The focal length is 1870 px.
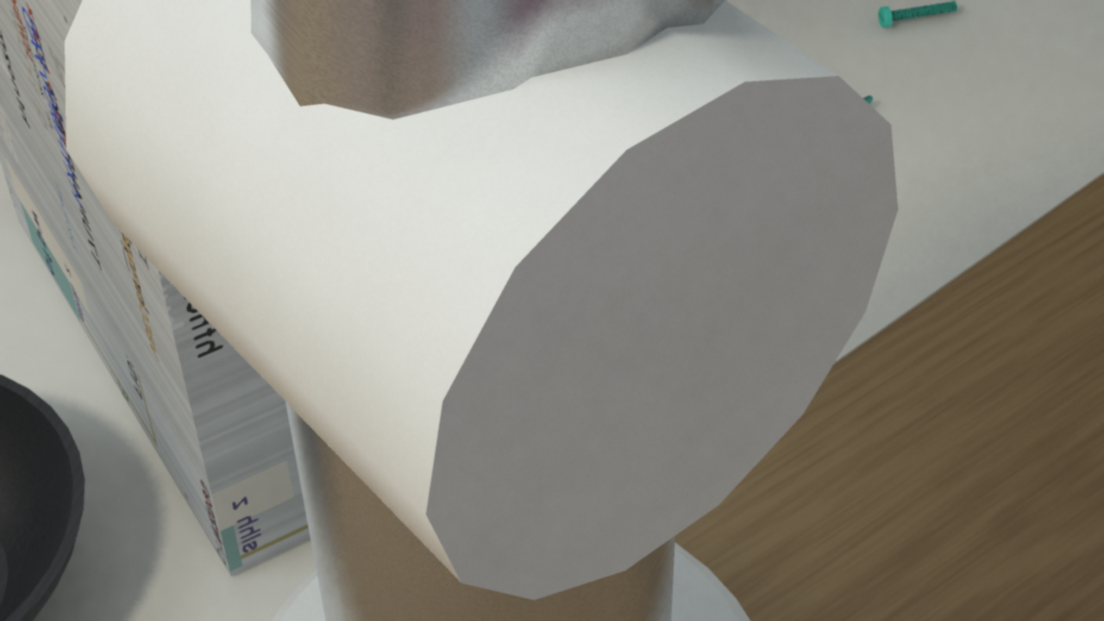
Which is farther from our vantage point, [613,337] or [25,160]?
[25,160]

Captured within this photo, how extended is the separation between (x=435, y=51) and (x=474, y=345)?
0.138 ft

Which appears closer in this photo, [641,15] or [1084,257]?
[641,15]

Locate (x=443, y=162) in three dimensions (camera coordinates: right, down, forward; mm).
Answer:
(-15, -21, 264)

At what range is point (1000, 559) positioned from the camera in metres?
0.51

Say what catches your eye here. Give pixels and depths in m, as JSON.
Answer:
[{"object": "bolt", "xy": [913, 12], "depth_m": 0.672}]

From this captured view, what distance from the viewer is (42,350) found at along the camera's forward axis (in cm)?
57.0

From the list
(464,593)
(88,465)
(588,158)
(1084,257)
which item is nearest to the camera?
(588,158)

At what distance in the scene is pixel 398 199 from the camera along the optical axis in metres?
0.27

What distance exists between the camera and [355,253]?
27.1cm

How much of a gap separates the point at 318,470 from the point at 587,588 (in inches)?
2.19

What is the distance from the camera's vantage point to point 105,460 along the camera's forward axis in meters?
0.54

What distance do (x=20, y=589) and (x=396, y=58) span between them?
0.937 feet

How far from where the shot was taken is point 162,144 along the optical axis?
30.1 centimetres

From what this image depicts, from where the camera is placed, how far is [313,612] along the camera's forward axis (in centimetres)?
45.9

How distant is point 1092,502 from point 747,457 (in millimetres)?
228

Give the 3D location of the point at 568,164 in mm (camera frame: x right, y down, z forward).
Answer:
(2, -20, 256)

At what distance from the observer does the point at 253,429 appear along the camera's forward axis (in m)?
0.48
